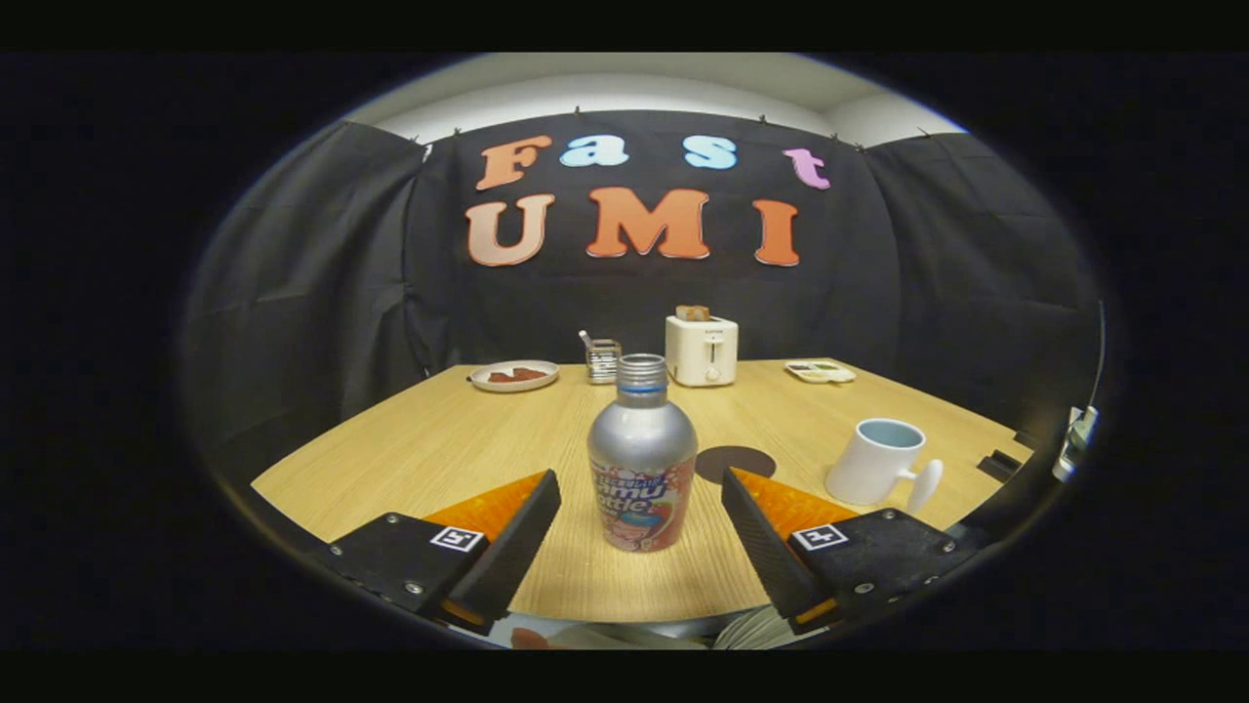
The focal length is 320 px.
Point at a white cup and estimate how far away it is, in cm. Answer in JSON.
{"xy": [869, 470], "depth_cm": 22.4}
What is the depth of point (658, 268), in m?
0.898
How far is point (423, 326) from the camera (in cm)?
92.4
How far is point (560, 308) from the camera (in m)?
0.952
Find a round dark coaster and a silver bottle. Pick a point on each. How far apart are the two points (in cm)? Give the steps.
Round dark coaster: at (717, 457), depth ≈ 36.5 cm
Silver bottle: at (644, 440), depth ≈ 17.1 cm
Gap in the image plane ≈ 12.7 cm
Depth gap = 36.5 - 17.1 = 19.4 cm
Distance = √(gap in the image plane² + depth gap²) = √(12.7² + 19.4²) = 23.2 cm
